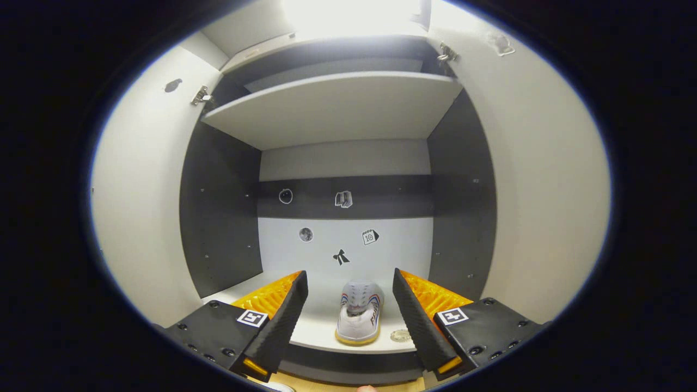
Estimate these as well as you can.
Between the cabinet at column 348, row 108 and the spot at column 371, row 167, which is nearer the lens?
cabinet at column 348, row 108
Between the spot at column 259, row 85 and the spot at column 390, row 87, which is nearer the lens?
spot at column 390, row 87
Between the spot at column 470, row 136 and the spot at column 383, row 282, which is nearer the lens?
spot at column 470, row 136
Between the spot at column 381, row 96 and the spot at column 481, row 183, which is nearer the lens?
spot at column 481, row 183
Estimate the real-world distance between the cabinet at column 348, row 108 and the spot at column 390, row 87. Report lengths in mm. A rough figure will do. Digits only.
95
Please determine how far apart the spot at column 481, row 183 and the spot at column 371, row 167 are. Report lengths in mm. A rough figure will do. Digits only.
273
how far apart the spot at column 383, row 282 and the spot at column 381, row 96
Report lengths in mm. A rough figure will do. Digits only.
460
